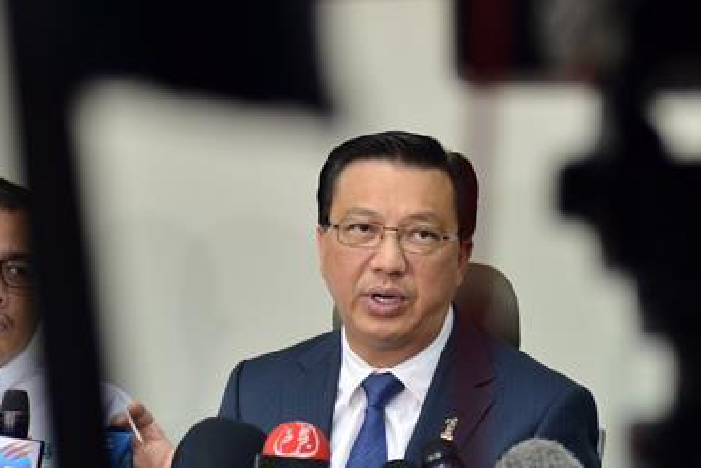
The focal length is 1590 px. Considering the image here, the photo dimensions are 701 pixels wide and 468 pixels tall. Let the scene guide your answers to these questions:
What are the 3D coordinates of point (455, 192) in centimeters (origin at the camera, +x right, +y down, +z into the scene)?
(14, -6, 222)

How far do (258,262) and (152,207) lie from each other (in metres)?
1.84

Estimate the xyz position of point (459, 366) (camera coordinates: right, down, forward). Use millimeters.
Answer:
(154, 189, 2308)

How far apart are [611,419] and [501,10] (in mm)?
145

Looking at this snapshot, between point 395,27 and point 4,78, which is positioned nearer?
point 4,78

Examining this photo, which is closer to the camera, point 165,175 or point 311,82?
point 311,82

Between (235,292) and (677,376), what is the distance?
2484 millimetres

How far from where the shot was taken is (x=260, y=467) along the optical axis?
5.05 feet

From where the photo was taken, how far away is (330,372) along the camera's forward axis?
2223mm

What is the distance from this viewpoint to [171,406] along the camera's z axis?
2089 millimetres

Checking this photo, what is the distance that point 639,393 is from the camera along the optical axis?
43 cm

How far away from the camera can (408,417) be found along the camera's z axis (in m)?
2.16

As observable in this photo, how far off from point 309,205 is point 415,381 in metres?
0.33

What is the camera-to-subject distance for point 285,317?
115 inches

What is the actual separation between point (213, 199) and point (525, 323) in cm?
58

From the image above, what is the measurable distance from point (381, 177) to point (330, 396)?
33cm

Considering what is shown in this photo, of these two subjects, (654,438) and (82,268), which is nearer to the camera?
(82,268)

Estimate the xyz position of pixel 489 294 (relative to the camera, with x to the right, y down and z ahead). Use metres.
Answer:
(0.21, 0.09, 2.48)

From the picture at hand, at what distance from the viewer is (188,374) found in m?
2.83

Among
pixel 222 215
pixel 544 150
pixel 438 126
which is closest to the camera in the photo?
pixel 544 150

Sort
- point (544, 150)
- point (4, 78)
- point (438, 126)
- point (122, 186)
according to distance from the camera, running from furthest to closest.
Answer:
1. point (438, 126)
2. point (544, 150)
3. point (122, 186)
4. point (4, 78)

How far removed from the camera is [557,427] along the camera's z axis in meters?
1.99

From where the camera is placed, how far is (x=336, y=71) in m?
0.39
